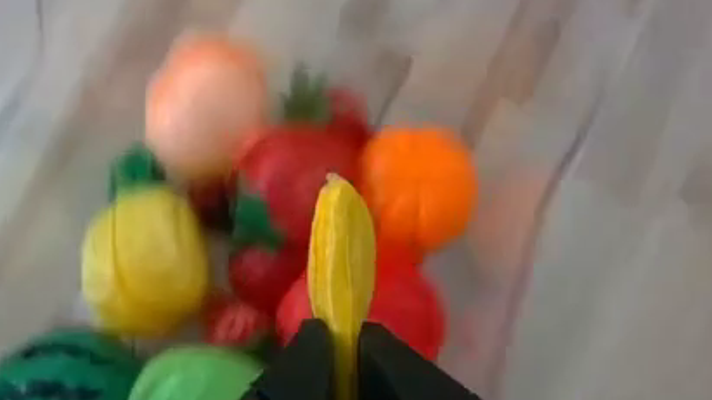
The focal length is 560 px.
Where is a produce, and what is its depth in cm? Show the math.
Position in the image: (416, 158)
Edge pixels: (419, 129), (419, 253)
Apparent size = 253 − 129 = 124 px
Physical size ≈ 4.7 cm
Depth = focal length × physical size / apparent size = 560 × 4.7 / 124 = 21.2 cm
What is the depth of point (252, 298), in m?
0.214
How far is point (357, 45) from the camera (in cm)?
27.8
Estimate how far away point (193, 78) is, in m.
0.223
